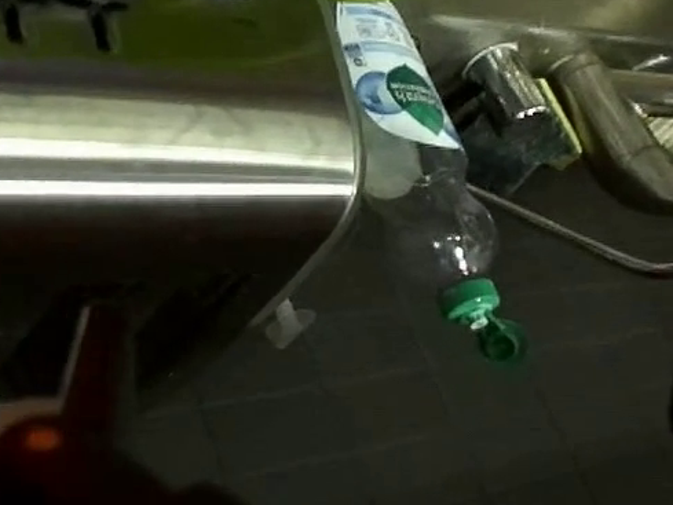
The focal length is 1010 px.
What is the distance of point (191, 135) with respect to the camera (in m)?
0.359

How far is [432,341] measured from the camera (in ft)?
2.403

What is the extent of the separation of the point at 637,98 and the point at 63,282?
0.566m

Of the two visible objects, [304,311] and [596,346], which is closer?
[304,311]

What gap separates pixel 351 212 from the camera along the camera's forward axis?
413 millimetres

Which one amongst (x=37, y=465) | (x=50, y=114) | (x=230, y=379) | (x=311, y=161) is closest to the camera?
(x=37, y=465)

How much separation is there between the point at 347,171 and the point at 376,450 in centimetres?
29.9

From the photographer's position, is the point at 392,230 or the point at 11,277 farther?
the point at 392,230

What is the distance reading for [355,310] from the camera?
2.302 feet

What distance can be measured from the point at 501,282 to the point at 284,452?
0.880 ft

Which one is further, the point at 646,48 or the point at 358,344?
the point at 646,48

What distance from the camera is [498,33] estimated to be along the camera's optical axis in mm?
740

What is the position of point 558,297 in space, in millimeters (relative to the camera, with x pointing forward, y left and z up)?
(839, -176, -36)

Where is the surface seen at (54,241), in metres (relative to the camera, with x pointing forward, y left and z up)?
(0.336, 0.096, 0.004)

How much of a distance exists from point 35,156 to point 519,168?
1.726 feet

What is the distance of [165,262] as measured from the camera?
1.227 feet

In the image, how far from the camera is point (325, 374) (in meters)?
0.660

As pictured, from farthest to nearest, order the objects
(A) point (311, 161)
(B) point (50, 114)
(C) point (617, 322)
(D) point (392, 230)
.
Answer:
1. (C) point (617, 322)
2. (D) point (392, 230)
3. (A) point (311, 161)
4. (B) point (50, 114)

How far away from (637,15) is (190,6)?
0.580 m

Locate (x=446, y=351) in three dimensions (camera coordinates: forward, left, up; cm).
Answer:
(73.4, -7.7, -7.1)

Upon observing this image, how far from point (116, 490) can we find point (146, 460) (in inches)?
18.56

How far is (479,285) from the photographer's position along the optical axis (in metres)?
0.525

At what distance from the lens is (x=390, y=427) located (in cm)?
67.1
